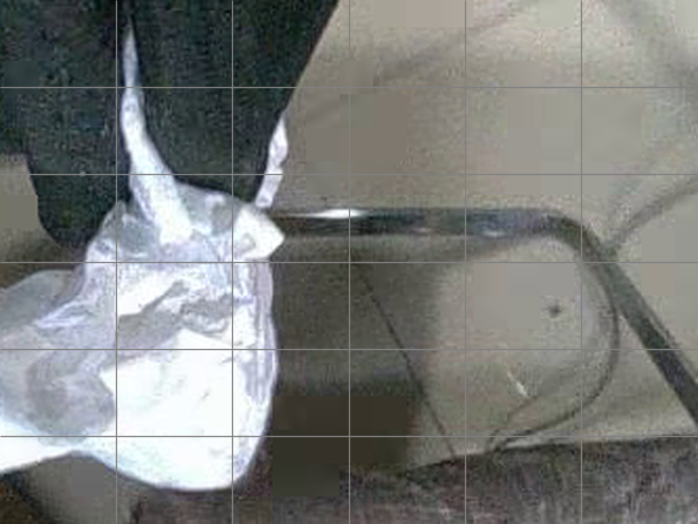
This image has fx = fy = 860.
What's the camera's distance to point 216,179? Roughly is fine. About 8 cm.
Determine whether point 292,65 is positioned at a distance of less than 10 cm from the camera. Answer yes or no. Yes.
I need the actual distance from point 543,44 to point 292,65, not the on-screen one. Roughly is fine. approx 73 cm
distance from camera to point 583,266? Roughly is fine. About 89 cm.
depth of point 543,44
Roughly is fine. I'd estimate 76 cm.
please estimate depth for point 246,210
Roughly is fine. 8 cm or so.
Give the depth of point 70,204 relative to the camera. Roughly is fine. 8 cm, roughly.
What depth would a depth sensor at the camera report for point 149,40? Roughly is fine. The camera is 6 cm from point 149,40.
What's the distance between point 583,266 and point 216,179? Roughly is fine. It comes to 85 cm.
